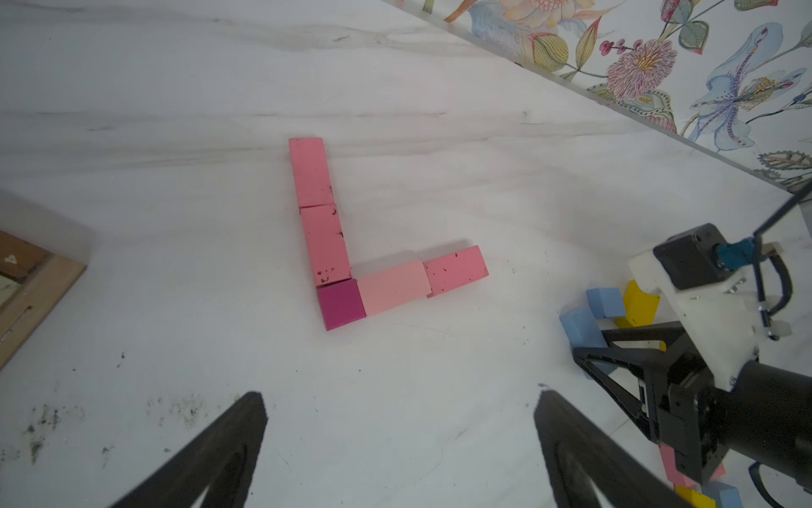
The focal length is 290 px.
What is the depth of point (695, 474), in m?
0.186
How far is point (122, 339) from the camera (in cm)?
18.2
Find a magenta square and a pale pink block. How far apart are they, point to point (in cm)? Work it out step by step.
Magenta square: pixel (339, 297), depth: about 21.6 cm
Pale pink block: pixel (399, 284), depth: about 23.4 cm
Offset across the image: about 4.5 cm
Depth offset = 23.4 - 21.6 = 1.8 cm
Distance = sqrt(offset across the image^2 + depth offset^2) = sqrt(4.5^2 + 1.8^2) = 4.8 cm
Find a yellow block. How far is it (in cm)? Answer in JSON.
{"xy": [641, 304], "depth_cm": 30.7}
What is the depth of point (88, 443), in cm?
16.5
